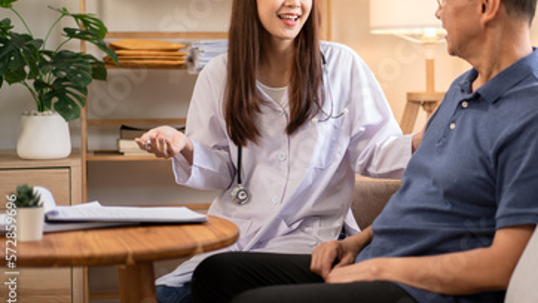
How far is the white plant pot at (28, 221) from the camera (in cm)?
156.9
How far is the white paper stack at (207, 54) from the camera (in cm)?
322.1
